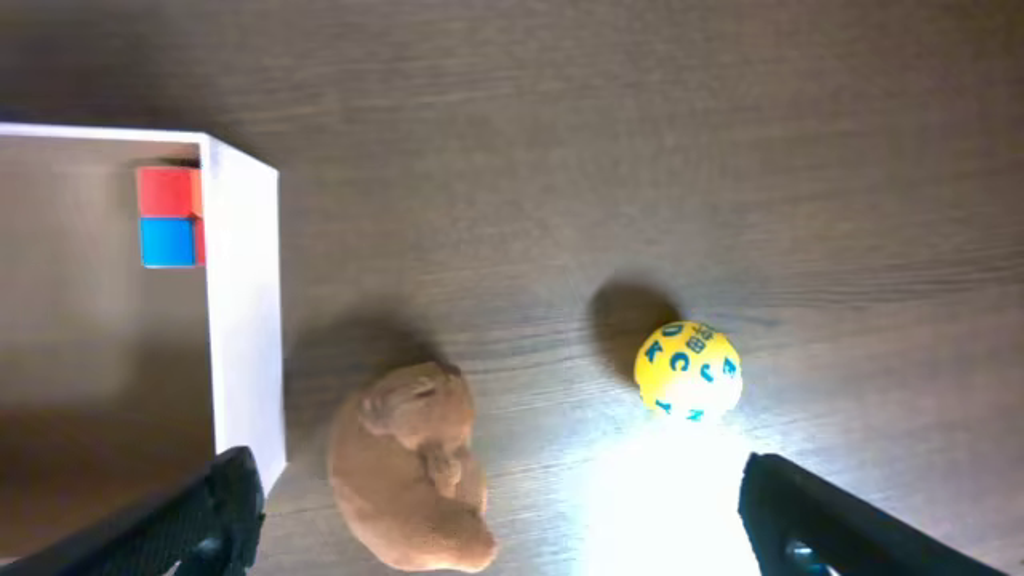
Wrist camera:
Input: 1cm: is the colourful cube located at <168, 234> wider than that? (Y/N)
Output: Y
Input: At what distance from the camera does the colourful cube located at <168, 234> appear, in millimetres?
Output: 259mm
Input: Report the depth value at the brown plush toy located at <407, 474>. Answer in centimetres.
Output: 26.9cm
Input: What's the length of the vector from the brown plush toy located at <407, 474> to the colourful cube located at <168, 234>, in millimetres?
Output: 172mm
